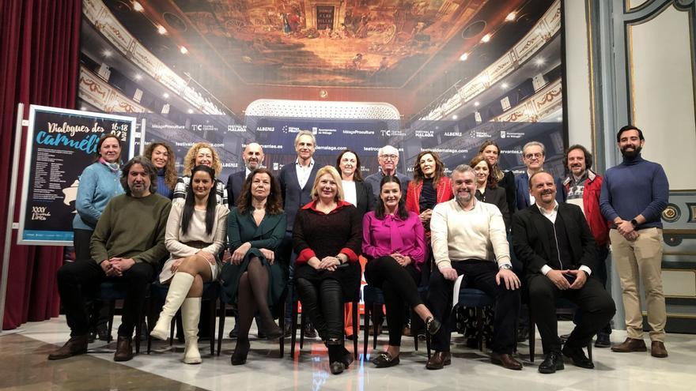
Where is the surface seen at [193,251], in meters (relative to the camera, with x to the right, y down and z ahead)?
(-0.99, 0.36, 3.02)

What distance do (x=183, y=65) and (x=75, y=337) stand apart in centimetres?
361

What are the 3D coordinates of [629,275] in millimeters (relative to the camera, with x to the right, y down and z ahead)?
(2051, 583, 3443)

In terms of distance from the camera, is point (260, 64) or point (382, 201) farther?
point (260, 64)

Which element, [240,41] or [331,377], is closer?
[331,377]

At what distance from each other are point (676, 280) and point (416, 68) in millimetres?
3477

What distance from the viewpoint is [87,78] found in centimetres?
528

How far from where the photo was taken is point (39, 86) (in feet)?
14.8

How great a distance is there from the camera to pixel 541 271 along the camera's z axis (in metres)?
2.89

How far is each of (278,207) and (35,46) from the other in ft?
10.3

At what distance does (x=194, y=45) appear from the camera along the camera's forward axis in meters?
5.61

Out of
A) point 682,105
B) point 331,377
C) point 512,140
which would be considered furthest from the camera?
point 512,140

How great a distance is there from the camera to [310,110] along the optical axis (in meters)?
5.67

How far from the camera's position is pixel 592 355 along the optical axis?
3.13 meters

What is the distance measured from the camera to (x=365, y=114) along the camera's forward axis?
570cm

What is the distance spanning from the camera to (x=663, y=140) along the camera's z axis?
4.37 meters

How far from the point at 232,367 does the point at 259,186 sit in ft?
3.71

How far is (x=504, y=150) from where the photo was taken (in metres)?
5.64

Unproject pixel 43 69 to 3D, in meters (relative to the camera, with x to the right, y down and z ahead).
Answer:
(-2.98, -1.23, 4.63)

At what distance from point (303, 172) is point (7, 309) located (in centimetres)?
274

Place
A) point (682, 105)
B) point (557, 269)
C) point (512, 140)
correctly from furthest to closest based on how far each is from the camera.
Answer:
point (512, 140)
point (682, 105)
point (557, 269)

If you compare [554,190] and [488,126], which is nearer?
[554,190]

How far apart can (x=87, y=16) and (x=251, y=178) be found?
11.9 ft
